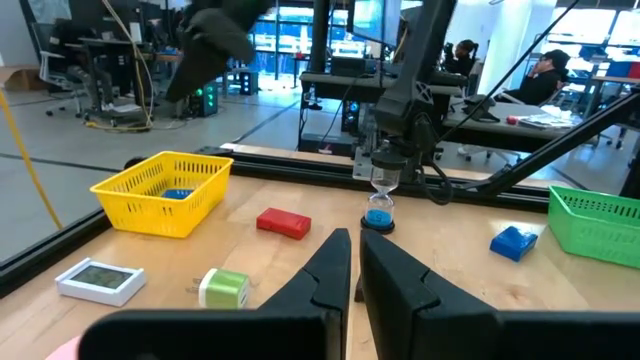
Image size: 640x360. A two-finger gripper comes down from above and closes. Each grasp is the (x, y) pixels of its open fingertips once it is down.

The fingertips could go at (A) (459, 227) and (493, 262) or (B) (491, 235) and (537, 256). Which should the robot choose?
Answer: B

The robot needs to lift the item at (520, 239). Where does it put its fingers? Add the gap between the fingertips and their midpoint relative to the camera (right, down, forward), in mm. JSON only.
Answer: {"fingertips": [[491, 235], [537, 256]], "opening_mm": 56, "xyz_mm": [242, 78, 408]}

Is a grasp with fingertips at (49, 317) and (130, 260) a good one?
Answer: Yes

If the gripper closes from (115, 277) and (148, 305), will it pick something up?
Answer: No

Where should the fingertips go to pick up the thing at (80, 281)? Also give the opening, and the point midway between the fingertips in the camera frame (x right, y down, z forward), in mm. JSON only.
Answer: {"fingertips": [[52, 311], [146, 267]], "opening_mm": 76, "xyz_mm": [-198, 93, 290]}

